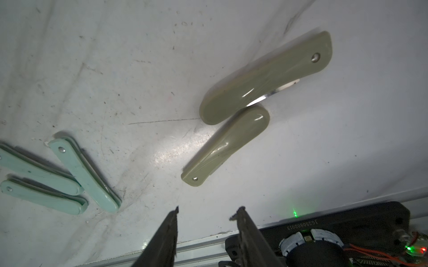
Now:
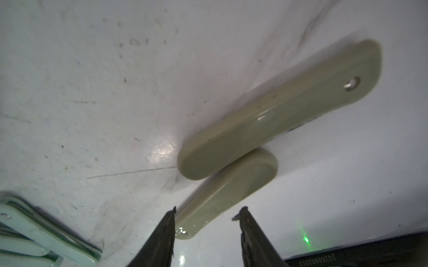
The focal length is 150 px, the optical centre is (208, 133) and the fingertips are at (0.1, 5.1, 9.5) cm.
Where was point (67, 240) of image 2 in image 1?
[99, 182]
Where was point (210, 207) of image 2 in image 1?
[218, 152]
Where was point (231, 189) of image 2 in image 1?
[235, 135]
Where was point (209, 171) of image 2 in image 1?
[222, 117]
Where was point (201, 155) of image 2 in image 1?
[217, 103]
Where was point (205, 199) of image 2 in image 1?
[215, 145]
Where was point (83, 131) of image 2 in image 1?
[137, 83]
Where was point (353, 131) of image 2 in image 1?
[322, 98]
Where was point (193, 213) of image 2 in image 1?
[205, 157]
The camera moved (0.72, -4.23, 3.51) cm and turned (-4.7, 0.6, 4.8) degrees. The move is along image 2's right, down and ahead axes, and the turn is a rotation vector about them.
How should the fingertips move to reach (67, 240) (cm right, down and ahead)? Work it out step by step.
Same point in image 1: (99, 182)
Lens distortion: small
With the camera's turn undone = (99, 182) rotated by (4.7, -0.6, -4.8) degrees = (103, 178)
Disparity in y = 178 - 240 = -62 px
Pixels from centre = 178 - 133 = 45 px
Depth = (focal length · move down - pixels from centre · move ahead) / disparity = (150 · (-4.23) - 45 · 3.51) / (-62) = (-634.5 - 157.95) / (-62) = -792.45 / (-62) = 12.8 cm
Right of the camera ≈ -12.0 cm
Down from the camera ≈ 8.6 cm
From the fingertips = (right, down, depth) - fingertips = (-12.0, 8.6, 12.8) - (0.1, 5.1, 9.5) = (-12.1, 3.5, 3.3) cm
Between the fingers? no
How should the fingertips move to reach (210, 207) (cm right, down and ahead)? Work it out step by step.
Same point in image 1: (218, 152)
Lens distortion: small
With the camera's turn undone = (218, 152) rotated by (4.7, -0.6, -4.8) degrees = (217, 139)
Disparity in y = 139 - 207 = -68 px
Pixels from centre = 139 - 133 = 6 px
Depth = (focal length · move down - pixels from centre · move ahead) / disparity = (150 · (-4.23) - 6 · 3.51) / (-68) = (-634.5 - 21.06) / (-68) = -655.56 / (-68) = 9.6 cm
Right of the camera ≈ 0.1 cm
Down from the camera ≈ 4.5 cm
From the fingertips = (right, down, depth) - fingertips = (0.1, 4.5, 9.6) - (0.1, 5.1, 9.5) = (0.0, -0.6, 0.1) cm
Between the fingers? yes
